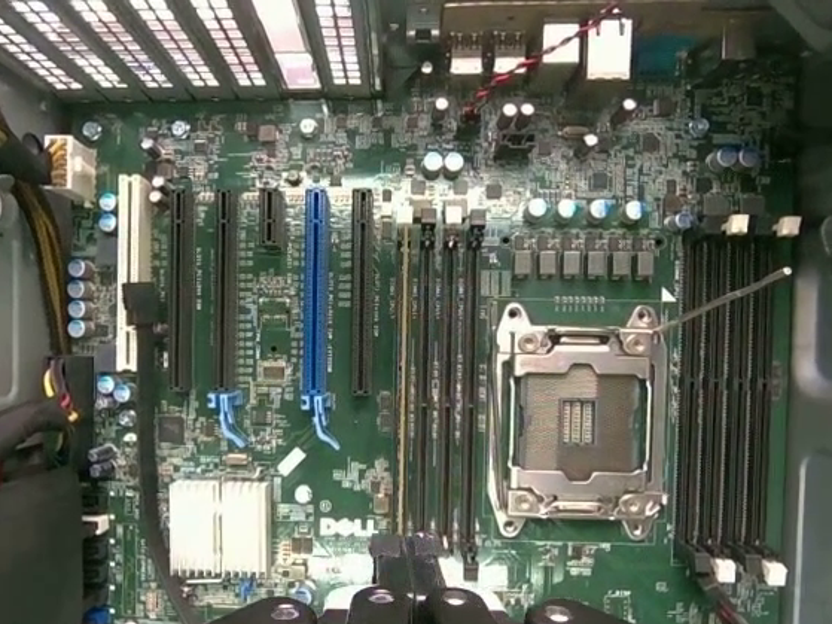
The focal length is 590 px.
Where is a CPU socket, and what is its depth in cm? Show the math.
Location: (576, 393)
Opposite edges: (576, 516), (579, 327)
Span in the image = sqrt((579 - 576)^2 + (516 - 327)^2) = 189 px
Physical span ≈ 8.2 cm
Depth = focal length * physical span / span in the image = 590 * 8.2 / 189 = 25.6 cm
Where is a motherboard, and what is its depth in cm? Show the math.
Location: (420, 294)
Opposite edges: (78, 352), (785, 359)
Span in the image = sqrt((785 - 78)^2 + (359 - 352)^2) = 707 px
Physical span ≈ 31.7 cm
Depth = focal length * physical span / span in the image = 590 * 31.7 / 707 = 26.5 cm
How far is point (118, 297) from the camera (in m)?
0.25
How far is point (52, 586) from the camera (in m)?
0.23
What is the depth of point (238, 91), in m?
0.26
